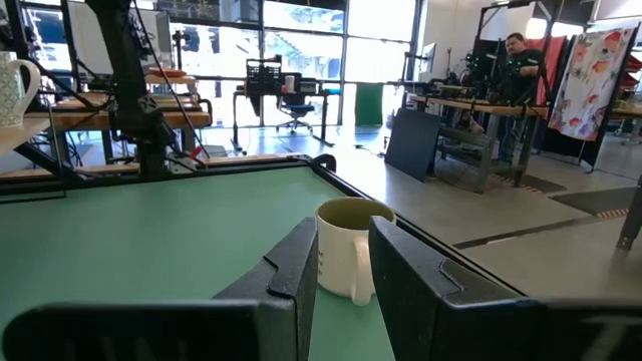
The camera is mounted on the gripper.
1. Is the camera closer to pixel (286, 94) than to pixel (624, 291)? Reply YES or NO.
NO.
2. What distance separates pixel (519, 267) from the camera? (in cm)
Estimated at 181cm.
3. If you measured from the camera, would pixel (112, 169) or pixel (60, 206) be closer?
Pixel (60, 206) is closer to the camera.
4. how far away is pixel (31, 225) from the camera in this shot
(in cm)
Estimated at 49cm.
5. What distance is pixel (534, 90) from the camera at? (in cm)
Roughly 282cm from the viewpoint.
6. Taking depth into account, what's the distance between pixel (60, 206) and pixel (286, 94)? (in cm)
309cm
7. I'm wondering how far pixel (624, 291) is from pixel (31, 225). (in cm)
roughly 235cm
